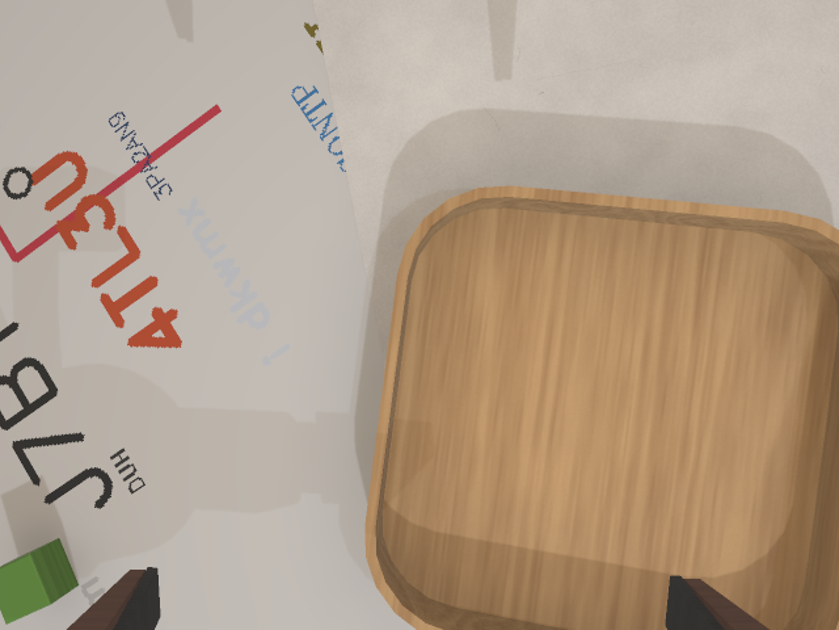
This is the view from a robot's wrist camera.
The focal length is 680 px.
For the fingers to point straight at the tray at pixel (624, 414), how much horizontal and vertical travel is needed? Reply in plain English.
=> Needs 8.0 cm right and 0.2 cm up to point at the tray.
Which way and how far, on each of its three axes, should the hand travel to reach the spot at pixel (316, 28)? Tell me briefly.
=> Roughly 2.7 cm left, 13.5 cm up and 15.0 cm forward.
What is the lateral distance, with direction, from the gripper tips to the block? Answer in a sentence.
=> It's 12.8 cm left.
